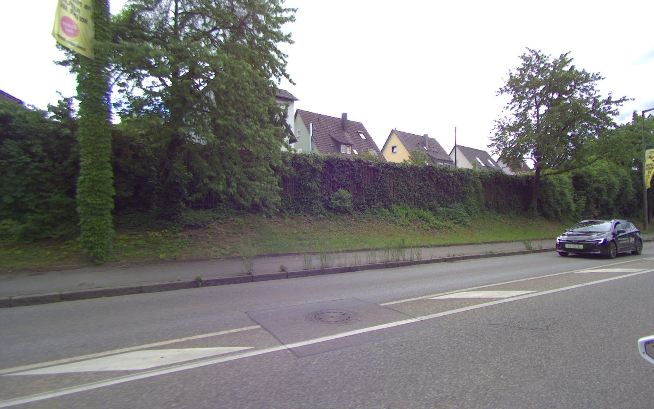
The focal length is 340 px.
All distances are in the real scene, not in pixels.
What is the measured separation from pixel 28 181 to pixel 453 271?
11.7 meters

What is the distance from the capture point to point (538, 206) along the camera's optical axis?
1021 inches

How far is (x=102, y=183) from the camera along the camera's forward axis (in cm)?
860

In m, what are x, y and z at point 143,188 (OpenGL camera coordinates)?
(-6.42, 0.60, -11.59)

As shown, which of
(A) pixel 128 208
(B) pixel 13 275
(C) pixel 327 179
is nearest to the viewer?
(B) pixel 13 275

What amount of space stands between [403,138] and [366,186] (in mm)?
34801

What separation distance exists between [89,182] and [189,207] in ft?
16.2

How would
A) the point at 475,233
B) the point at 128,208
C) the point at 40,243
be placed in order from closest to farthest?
the point at 40,243 → the point at 128,208 → the point at 475,233

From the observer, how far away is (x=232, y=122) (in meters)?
9.89

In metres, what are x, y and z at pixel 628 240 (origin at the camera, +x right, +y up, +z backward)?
(12.16, -1.31, -13.64)

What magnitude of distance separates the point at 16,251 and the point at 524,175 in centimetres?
2977

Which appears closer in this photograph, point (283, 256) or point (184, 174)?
point (283, 256)

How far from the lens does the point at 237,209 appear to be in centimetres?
1414

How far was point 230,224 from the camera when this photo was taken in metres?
12.7

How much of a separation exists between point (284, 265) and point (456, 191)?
55.7 feet

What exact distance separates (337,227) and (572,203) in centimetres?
2294

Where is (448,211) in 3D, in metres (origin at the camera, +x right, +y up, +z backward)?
(7.21, -0.27, -20.29)

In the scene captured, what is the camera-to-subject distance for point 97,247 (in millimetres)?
8505

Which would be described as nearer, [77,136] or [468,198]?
[77,136]

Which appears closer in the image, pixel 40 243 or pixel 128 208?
pixel 40 243

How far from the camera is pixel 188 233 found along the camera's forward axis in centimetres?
1130

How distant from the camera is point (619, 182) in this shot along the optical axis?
30.4 meters

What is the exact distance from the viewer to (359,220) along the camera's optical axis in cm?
1627
